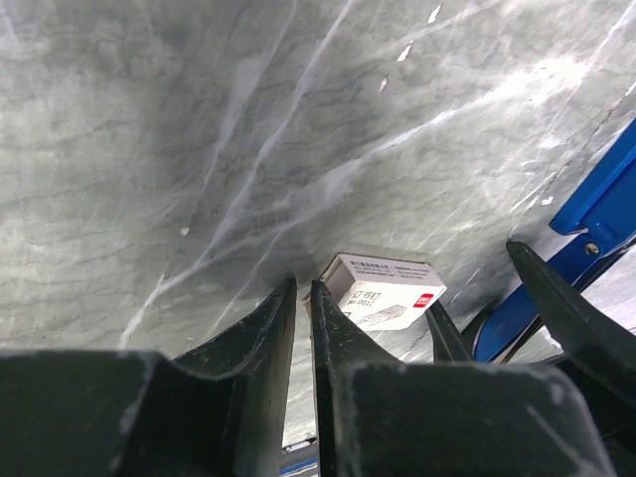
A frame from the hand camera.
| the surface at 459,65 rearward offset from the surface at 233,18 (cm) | 3.0 |
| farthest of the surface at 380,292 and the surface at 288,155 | surface at 380,292 |
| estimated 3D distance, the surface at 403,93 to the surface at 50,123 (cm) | 8.4 |
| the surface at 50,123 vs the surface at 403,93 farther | surface at 403,93 |
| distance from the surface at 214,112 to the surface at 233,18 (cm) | 2.1 |
